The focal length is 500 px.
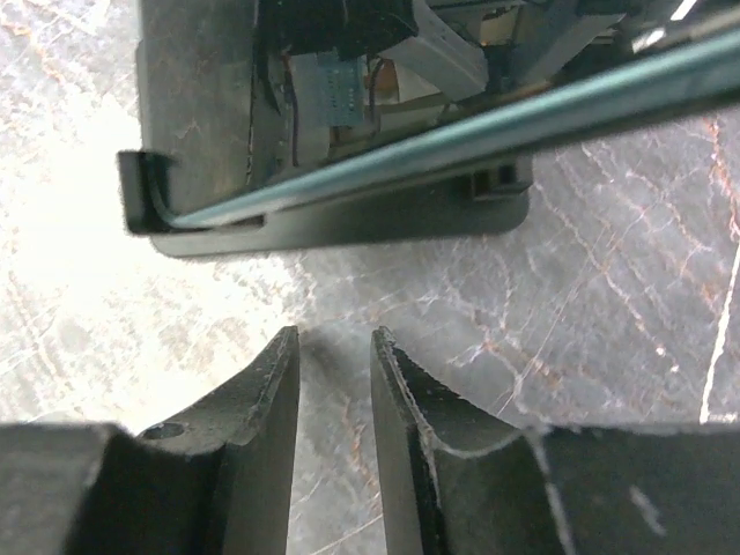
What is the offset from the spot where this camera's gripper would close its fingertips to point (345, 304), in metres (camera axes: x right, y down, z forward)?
(0.003, -0.009, 0.007)

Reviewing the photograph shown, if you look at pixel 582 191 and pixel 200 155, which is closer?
pixel 200 155

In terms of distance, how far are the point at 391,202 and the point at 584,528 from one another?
12.7 centimetres

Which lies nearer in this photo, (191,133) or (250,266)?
(191,133)

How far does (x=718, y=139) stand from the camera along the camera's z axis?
0.159 m

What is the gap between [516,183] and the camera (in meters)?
0.146

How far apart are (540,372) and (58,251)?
157mm

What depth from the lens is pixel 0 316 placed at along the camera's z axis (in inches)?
6.04

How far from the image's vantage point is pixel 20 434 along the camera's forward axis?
0.033 metres

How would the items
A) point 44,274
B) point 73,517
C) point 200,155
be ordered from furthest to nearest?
point 44,274 → point 200,155 → point 73,517

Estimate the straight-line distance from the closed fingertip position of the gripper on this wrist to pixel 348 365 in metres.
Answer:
0.013

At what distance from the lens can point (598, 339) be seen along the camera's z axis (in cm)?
15.8

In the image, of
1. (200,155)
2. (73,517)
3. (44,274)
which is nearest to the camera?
(73,517)

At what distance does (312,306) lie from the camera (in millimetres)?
156

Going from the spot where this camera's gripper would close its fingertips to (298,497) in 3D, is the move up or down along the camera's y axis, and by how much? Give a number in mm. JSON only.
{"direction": "down", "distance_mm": 52}

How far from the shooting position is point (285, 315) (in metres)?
0.156

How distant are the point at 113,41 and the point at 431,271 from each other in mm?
125

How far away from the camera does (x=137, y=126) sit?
0.507 feet

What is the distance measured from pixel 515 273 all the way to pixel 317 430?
0.258ft

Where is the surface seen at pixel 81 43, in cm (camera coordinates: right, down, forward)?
(-9.3, -7.5, 15.4)

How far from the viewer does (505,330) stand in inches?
6.20

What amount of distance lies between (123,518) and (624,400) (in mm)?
158

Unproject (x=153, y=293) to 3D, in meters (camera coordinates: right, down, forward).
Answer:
(-0.069, 0.005, 0.155)

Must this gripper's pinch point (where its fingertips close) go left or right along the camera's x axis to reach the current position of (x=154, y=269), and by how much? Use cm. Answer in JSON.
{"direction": "left", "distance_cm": 5.8}

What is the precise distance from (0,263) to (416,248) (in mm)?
134

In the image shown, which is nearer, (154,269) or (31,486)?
(31,486)

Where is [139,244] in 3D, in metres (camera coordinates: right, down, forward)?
(-0.073, -0.011, 0.154)
